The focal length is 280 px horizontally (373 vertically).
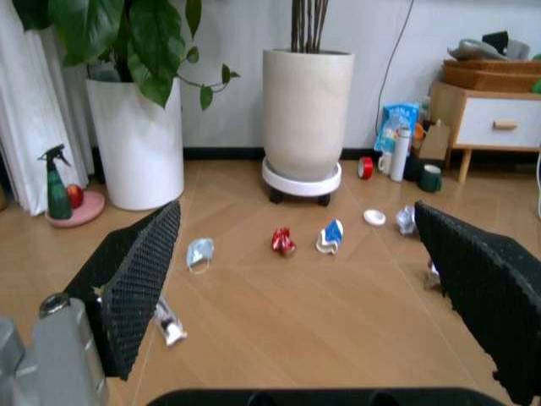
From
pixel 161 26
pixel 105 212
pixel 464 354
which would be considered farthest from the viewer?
pixel 105 212

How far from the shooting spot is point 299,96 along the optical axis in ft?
3.578

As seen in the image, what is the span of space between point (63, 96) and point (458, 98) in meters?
1.905

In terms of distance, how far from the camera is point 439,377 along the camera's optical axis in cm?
65.6

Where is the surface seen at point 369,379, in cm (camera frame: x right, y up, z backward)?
(25.1, -32.0, -65.0)

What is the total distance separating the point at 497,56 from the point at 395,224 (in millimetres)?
906

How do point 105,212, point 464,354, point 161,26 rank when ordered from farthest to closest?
point 105,212 > point 161,26 > point 464,354

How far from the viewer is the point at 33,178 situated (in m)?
1.099

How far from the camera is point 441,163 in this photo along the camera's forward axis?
1504 millimetres

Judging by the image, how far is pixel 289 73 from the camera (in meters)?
1.080

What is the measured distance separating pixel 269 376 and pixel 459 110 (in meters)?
1.447

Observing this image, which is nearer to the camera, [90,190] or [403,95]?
[90,190]

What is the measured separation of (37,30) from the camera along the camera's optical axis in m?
1.005

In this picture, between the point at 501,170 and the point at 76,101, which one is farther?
the point at 501,170

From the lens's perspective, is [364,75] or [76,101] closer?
[76,101]

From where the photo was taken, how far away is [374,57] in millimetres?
1585

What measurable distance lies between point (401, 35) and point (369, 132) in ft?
1.456

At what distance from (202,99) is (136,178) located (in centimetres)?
38.1

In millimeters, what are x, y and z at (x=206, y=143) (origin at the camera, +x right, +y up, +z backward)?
(-369, 279, -1675)

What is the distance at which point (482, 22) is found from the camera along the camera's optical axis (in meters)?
1.573

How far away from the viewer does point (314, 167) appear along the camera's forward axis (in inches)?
47.08

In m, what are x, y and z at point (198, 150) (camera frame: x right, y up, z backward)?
(-0.422, 0.244, -1.679)

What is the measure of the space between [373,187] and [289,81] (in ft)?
2.271
